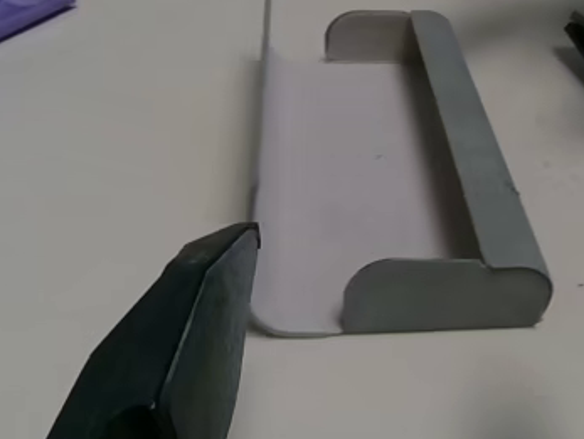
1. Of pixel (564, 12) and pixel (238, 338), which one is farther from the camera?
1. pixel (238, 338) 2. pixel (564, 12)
2. pixel (564, 12)
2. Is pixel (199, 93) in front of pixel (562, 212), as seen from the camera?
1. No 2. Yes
1. No
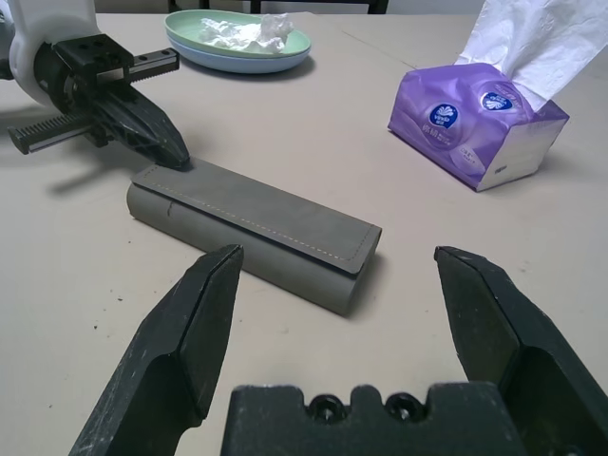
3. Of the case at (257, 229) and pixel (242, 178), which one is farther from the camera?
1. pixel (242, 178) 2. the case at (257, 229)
1. pixel (242, 178)
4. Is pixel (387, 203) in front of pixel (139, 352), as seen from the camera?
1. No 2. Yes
1. No
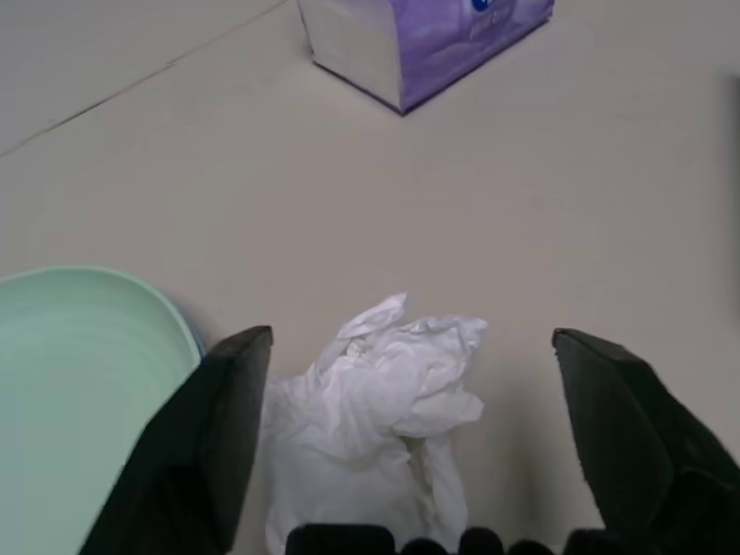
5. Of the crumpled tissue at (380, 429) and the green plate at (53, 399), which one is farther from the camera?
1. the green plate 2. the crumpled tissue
1. the green plate
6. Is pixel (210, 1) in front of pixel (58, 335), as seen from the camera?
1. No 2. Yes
1. No
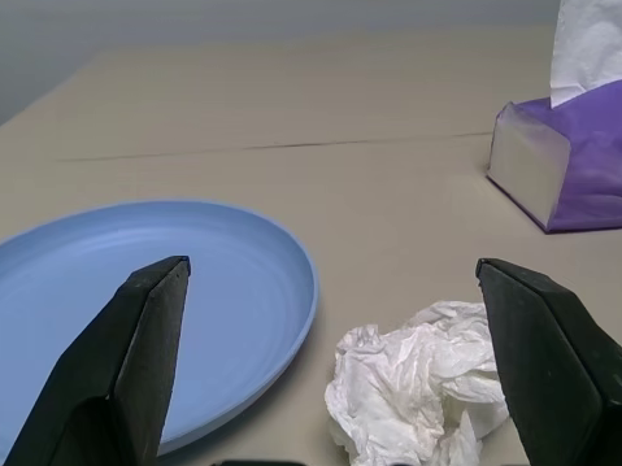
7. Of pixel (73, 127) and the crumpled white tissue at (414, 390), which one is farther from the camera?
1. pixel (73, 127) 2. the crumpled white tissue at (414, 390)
1. pixel (73, 127)
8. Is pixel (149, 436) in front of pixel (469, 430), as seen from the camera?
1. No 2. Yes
2. Yes
